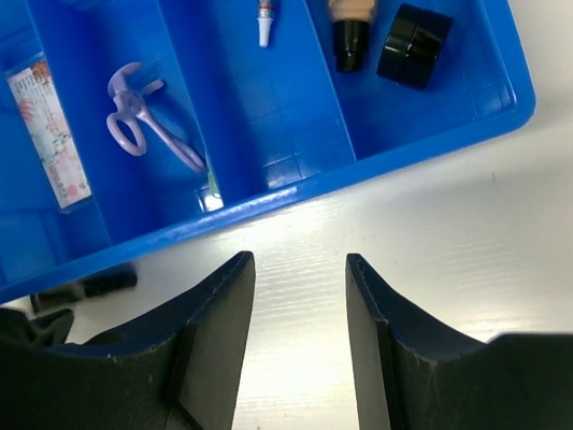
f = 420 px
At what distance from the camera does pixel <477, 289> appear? 0.284m.
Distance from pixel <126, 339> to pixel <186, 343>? 0.010m.
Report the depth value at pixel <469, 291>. 0.285m.
